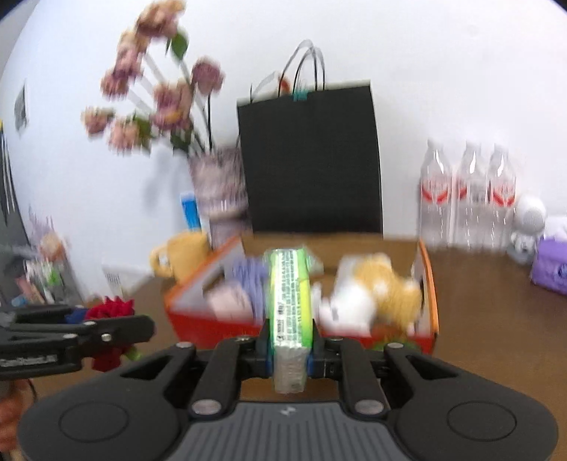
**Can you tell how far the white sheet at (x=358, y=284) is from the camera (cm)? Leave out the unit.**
Can't see any white sheet

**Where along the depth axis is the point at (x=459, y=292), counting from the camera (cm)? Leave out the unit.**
36.8

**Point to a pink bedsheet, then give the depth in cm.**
Not visible

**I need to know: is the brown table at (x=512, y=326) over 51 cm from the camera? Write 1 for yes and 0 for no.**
0

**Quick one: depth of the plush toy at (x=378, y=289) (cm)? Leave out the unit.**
30.1

